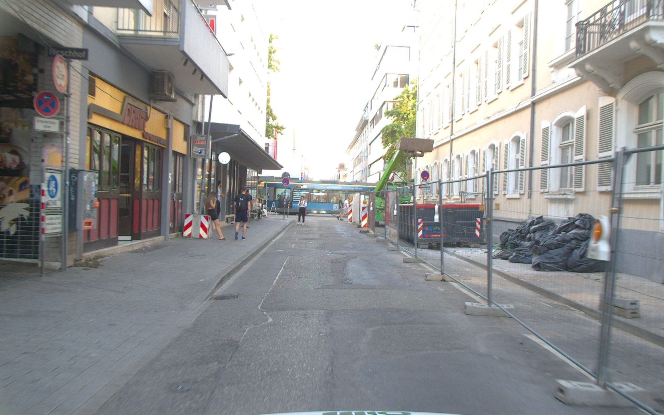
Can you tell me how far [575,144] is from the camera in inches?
614

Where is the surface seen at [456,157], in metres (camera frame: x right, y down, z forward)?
(6.33, -2.36, 29.69)

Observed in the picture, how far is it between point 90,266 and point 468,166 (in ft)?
65.4

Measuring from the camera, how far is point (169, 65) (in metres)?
13.9

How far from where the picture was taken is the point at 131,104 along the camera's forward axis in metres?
13.4

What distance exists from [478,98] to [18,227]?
20.3m

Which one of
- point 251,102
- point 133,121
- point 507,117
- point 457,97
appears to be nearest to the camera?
point 133,121

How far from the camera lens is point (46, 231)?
984 centimetres

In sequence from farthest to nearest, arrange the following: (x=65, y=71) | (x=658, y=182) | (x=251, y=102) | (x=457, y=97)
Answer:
(x=251, y=102)
(x=457, y=97)
(x=658, y=182)
(x=65, y=71)

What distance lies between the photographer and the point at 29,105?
9925mm

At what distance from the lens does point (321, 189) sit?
56.9 metres

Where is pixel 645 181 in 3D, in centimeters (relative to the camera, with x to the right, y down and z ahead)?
(720, -51, 1307)

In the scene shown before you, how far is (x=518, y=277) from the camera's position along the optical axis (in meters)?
12.7

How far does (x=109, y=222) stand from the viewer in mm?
12357

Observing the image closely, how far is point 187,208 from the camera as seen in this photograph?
62.6ft

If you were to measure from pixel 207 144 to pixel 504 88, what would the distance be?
460 inches

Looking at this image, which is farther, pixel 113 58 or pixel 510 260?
pixel 510 260

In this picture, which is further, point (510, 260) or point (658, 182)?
point (510, 260)

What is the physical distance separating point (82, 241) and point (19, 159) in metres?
1.80

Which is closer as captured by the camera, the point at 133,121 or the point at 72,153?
the point at 72,153

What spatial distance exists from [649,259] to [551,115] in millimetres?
6565

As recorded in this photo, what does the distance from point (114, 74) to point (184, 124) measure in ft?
21.0

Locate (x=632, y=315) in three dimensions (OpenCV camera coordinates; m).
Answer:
(4.45, 1.59, 8.42)
